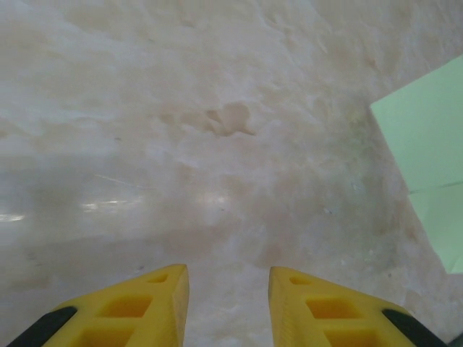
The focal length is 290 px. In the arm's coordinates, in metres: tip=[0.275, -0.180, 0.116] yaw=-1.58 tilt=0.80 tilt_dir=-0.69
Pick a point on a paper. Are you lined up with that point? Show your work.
Paper: at (420, 117)
Going straight down, the gripper lands at: (139, 248)
Gap right in the picture ≈ 0.236 m
Gap up in the picture ≈ 0.114 m
Picture right, in the arm's axes = (cos(yaw), sin(yaw)) = (cos(-1.58), sin(-1.58)) = (-0.009, -1.000)
Picture up, in the arm's axes = (-sin(yaw), cos(yaw)) = (1.000, -0.009)
Move = gap right × picture right + gap up × picture up = 0.236 × (-0.009, -1.000) + 0.114 × (1.000, -0.009) = (0.112, -0.237) m
Target = tip + move = (0.275, -0.180) + (0.112, -0.237) = (0.387, -0.417) m
Distance to move = √(0.112² + (-0.237)²) = 0.262 m
Lined up (within 0.02 m)? 0.262 ≥ 0.02, so no
